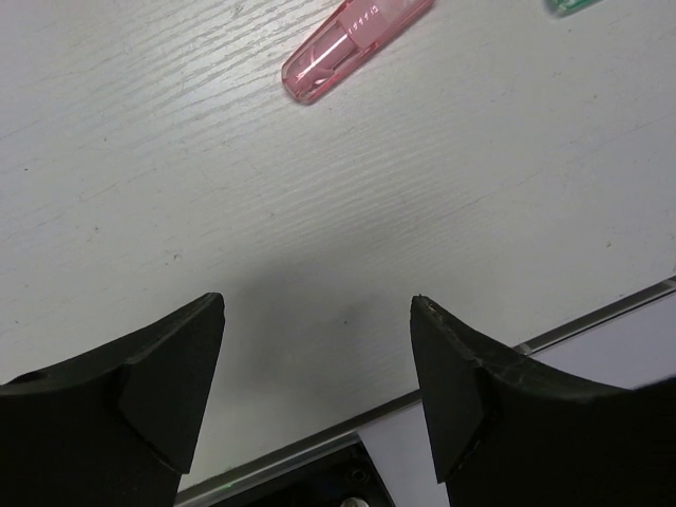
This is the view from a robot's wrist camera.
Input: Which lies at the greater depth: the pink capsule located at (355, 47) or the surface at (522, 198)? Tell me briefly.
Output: That would be the surface at (522, 198).
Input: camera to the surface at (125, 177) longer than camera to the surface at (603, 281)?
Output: no
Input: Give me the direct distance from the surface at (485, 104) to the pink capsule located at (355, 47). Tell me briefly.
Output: Roughly 7.3 centimetres in a straight line.
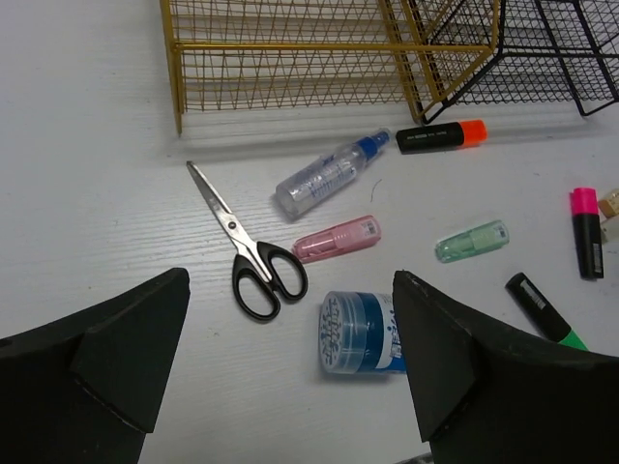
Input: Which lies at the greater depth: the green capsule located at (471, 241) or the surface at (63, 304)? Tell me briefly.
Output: That would be the green capsule located at (471, 241).
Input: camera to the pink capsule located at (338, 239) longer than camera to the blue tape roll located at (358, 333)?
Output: yes
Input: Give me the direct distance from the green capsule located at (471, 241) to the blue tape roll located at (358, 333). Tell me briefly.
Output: Roughly 18.0 centimetres in a straight line.
